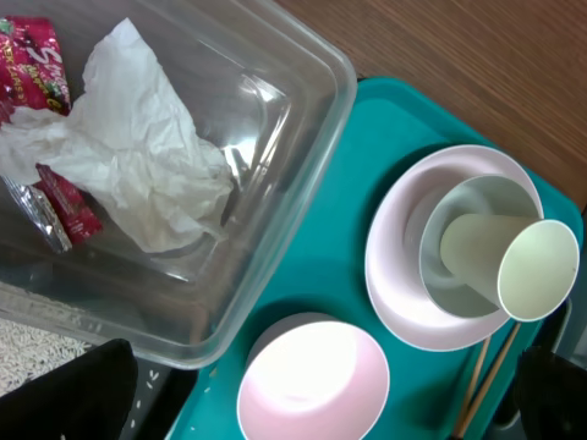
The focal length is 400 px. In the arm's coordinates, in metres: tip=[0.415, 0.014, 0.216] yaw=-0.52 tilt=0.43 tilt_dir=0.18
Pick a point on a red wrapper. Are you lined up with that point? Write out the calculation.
Red wrapper: pixel (1, 53)
Where the gripper would land: (230, 215)
Error right in the image ≈ -0.122 m
Error up in the image ≈ 0.101 m
Image right, in the arm's axes = (cos(yaw), sin(yaw)) = (cos(-0.52), sin(-0.52)) = (0.868, -0.497)
Image up, in the arm's axes = (-sin(yaw), cos(yaw)) = (0.497, 0.868)
Move = error right × image right + error up × image up = -0.122 × (0.868, -0.497) + 0.101 × (0.497, 0.868) = (-0.056, 0.148) m
Target = tip + move = (0.415, 0.014) + (-0.056, 0.148) = (0.359, 0.162) m
Length of the move = √((-0.056)² + 0.148²) = 0.158 m
Lined up (within 0.02 m)? 0.158 ≥ 0.02, so no
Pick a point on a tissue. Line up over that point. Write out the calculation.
Tissue: pixel (124, 147)
Where the gripper would land: (230, 215)
Error right in the image ≈ -0.064 m
Error up in the image ≈ 0.050 m
Image right, in the arm's axes = (cos(yaw), sin(yaw)) = (cos(-0.52), sin(-0.52)) = (0.868, -0.497)
Image up, in the arm's axes = (-sin(yaw), cos(yaw)) = (0.497, 0.868)
Move = error right × image right + error up × image up = -0.064 × (0.868, -0.497) + 0.050 × (0.497, 0.868) = (-0.031, 0.075) m
Target = tip + move = (0.415, 0.014) + (-0.031, 0.075) = (0.384, 0.089) m
Length of the move = √((-0.031)² + 0.075²) = 0.081 m
Lined up before the move (within 0.02 m)? 0.081 ≥ 0.02, so no
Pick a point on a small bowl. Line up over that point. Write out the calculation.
Small bowl: pixel (314, 386)
Where the gripper would land: (230, 215)
Error right in the image ≈ 0.065 m
Error up in the image ≈ -0.151 m
Image right, in the arm's axes = (cos(yaw), sin(yaw)) = (cos(-0.52), sin(-0.52)) = (0.868, -0.497)
Image up, in the arm's axes = (-sin(yaw), cos(yaw)) = (0.497, 0.868)
Move = error right × image right + error up × image up = 0.065 × (0.868, -0.497) + (-0.151) × (0.497, 0.868) = (-0.019, -0.163) m
Target = tip + move = (0.415, 0.014) + (-0.019, -0.163) = (0.396, -0.149) m
Length of the move = √((-0.019)² + (-0.163)²) = 0.164 m
Lined up before the move (within 0.02 m)? 0.164 ≥ 0.02, so no
